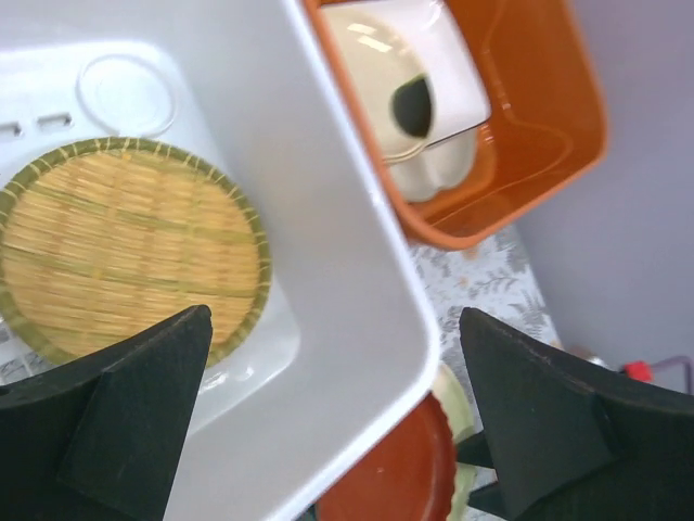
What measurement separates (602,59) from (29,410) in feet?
2.089

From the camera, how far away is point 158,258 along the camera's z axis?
0.310 m

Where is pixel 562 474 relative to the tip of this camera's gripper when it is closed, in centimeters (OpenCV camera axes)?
(4.5, 2.3, -6.7)

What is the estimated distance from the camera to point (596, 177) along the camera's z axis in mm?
568

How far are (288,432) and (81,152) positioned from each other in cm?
23.9

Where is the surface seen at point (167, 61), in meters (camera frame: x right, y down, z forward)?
(-0.142, -0.168, 0.350)

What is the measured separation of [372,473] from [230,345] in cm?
18.9

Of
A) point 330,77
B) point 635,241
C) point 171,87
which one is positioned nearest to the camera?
point 330,77

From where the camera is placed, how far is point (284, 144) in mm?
305

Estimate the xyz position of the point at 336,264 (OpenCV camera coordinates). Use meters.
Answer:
(-0.001, 0.000, 0.315)

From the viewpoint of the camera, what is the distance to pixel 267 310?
0.372m

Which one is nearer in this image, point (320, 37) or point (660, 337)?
point (320, 37)

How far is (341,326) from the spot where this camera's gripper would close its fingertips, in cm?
19.2

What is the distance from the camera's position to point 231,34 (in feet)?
0.964

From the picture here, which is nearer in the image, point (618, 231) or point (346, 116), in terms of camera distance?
point (346, 116)

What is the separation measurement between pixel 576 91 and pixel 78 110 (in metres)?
0.518

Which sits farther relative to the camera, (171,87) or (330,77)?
(171,87)

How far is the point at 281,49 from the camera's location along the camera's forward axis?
0.271m

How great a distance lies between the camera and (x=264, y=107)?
304 millimetres

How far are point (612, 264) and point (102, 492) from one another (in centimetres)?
67.9

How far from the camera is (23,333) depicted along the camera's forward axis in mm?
260

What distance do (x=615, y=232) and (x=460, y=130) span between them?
0.304 metres

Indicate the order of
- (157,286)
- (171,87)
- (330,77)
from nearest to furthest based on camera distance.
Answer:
(330,77)
(157,286)
(171,87)

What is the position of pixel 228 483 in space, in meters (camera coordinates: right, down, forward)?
(-0.063, 0.125, 0.241)

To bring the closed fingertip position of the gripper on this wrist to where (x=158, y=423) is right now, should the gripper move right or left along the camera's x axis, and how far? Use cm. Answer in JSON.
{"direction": "left", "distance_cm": 4.5}

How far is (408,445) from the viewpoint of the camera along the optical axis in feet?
1.358

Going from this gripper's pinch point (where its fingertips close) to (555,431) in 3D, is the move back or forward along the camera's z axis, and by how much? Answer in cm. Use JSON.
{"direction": "back", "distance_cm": 6.5}
